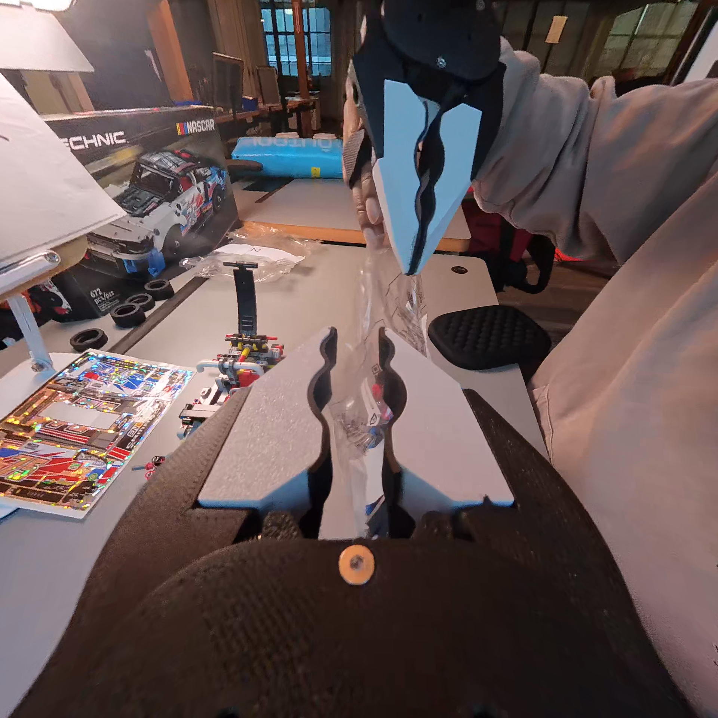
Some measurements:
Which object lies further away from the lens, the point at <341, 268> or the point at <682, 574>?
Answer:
The point at <341, 268>
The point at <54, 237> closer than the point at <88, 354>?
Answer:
Yes
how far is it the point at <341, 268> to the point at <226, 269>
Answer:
23.4 cm
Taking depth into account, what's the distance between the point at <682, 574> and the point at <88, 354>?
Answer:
66.7 cm
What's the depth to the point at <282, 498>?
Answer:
6.5 cm
